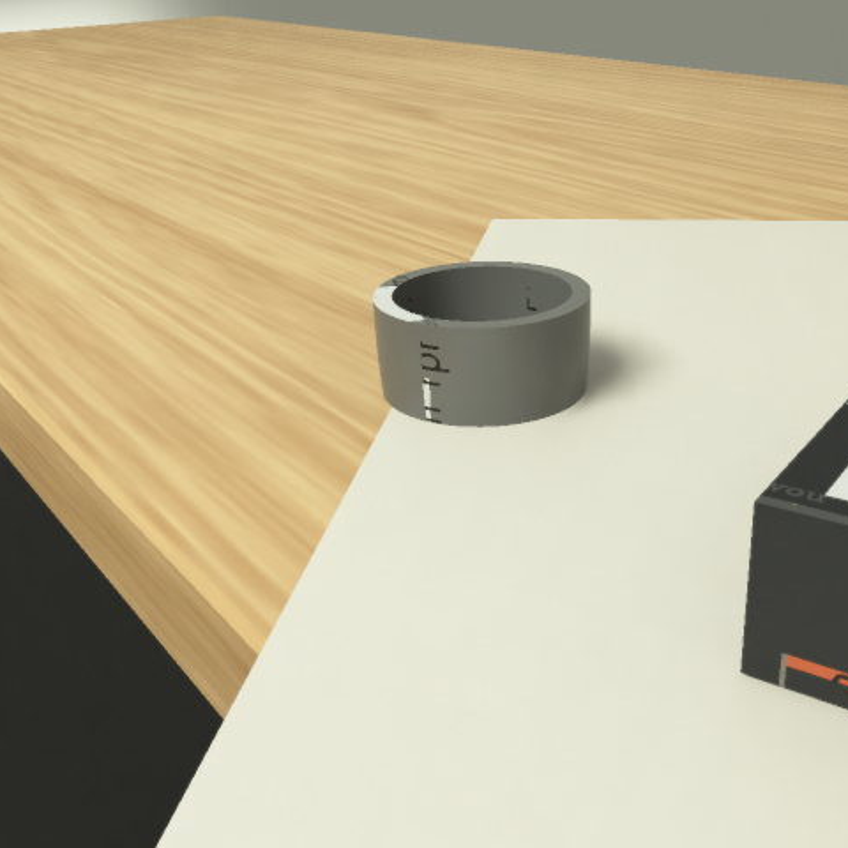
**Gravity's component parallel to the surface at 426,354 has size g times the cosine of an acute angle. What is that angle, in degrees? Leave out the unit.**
1

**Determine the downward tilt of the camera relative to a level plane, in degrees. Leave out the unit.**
24

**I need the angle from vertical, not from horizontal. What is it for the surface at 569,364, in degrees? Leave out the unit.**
2

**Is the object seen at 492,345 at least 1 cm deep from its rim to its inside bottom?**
yes

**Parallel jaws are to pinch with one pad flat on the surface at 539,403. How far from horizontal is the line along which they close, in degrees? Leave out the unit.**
4

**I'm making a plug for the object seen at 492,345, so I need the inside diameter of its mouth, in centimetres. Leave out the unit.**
4

